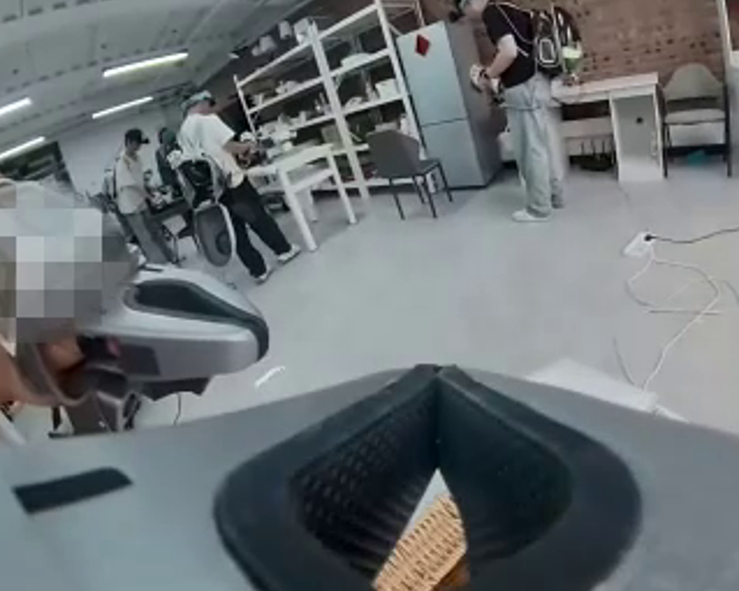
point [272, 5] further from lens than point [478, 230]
yes
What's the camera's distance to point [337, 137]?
3.8 meters
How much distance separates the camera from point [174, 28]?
3.8 meters
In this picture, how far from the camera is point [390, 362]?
1.6 meters
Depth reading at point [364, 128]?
3.8 meters
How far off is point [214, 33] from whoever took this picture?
4.4 meters
